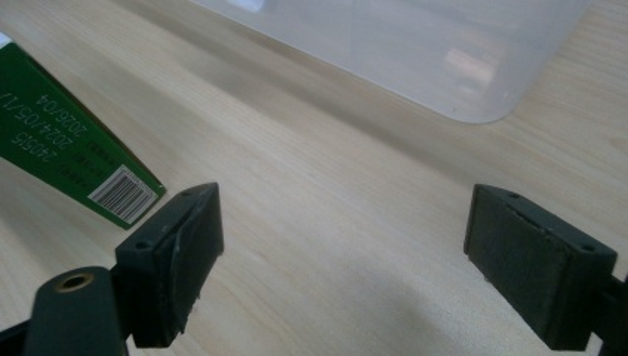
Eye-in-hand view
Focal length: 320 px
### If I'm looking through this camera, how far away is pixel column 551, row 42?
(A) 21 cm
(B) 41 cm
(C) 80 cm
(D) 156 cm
(A)

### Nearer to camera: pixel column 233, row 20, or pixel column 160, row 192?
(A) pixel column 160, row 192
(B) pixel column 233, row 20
(A)

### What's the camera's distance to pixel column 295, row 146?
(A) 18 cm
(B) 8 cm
(A)

